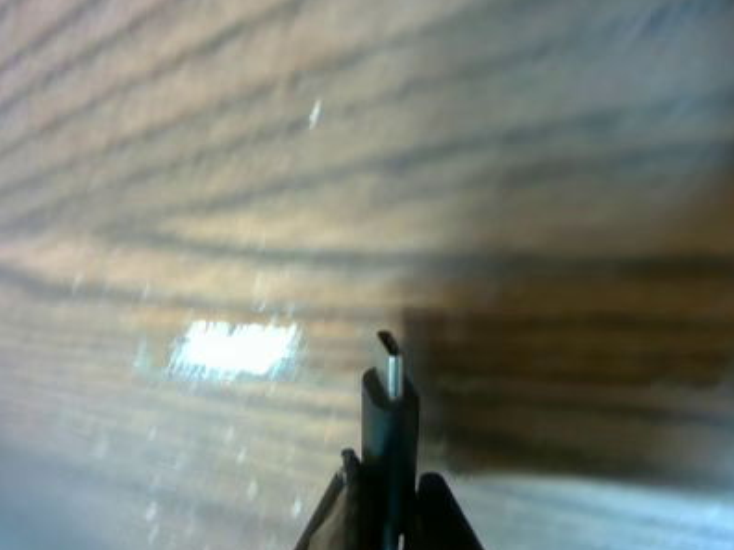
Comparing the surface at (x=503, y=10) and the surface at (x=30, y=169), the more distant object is the surface at (x=30, y=169).
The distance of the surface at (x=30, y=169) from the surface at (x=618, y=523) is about 13 centimetres.
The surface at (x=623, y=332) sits 7 centimetres from the camera.
